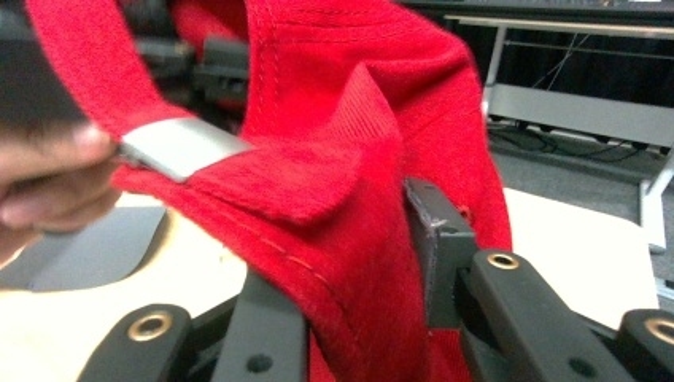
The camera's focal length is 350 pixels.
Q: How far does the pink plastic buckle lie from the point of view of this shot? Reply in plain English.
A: I can't see the pink plastic buckle here.
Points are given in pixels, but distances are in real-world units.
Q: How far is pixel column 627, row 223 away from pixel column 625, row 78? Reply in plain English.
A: About 164.7 centimeters, straight-line.
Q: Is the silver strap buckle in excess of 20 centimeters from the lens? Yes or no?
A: no
